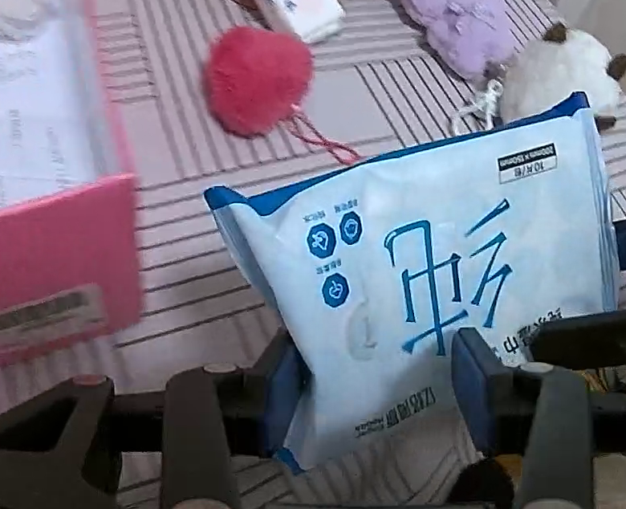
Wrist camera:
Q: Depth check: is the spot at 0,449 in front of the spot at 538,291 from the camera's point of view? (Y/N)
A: Y
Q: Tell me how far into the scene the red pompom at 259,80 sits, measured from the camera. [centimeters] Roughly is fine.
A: 29 centimeters
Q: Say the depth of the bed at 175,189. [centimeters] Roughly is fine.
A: 29 centimeters
